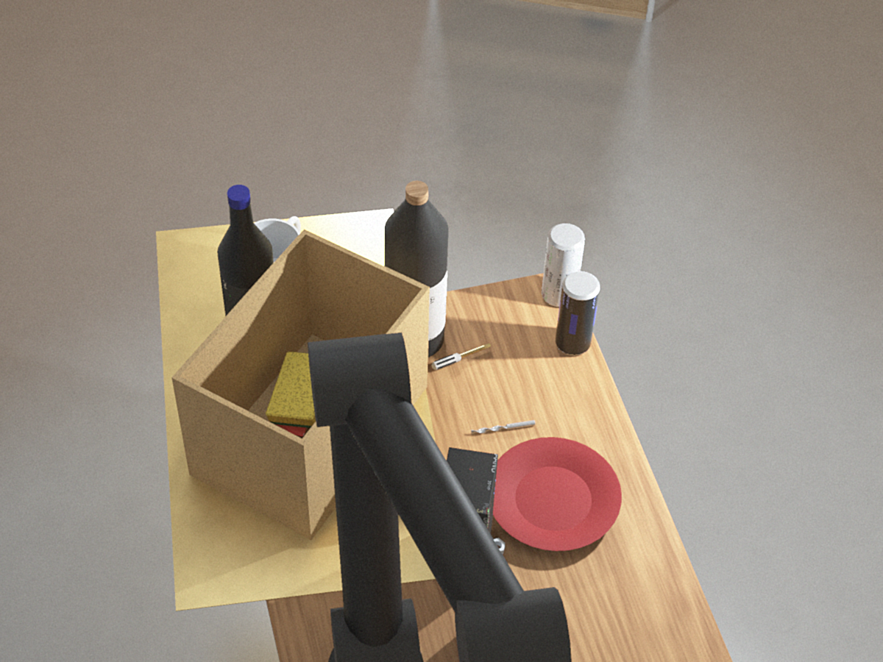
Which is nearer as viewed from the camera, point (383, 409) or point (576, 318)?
point (383, 409)

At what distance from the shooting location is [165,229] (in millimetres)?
3332

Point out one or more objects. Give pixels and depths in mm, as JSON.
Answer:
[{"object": "plate", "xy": [555, 493], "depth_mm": 2137}]

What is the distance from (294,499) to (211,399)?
18.0 cm

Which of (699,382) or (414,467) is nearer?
(414,467)

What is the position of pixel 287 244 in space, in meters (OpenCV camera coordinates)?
(-0.233, -0.130, 2.363)

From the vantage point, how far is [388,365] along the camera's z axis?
1608 millimetres

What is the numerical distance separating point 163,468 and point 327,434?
105.4 cm

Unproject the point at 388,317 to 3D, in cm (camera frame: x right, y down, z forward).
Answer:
(-7.4, -1.9, 216.7)

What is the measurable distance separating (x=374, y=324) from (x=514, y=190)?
1290mm

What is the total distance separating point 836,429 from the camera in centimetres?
304.1

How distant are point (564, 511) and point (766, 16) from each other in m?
2.075

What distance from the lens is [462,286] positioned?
3.249 meters

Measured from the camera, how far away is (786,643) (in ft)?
9.010

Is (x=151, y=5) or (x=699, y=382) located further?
(x=151, y=5)

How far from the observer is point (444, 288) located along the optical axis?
219.7 centimetres

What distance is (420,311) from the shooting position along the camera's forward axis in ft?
6.850

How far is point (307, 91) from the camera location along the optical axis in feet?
11.852
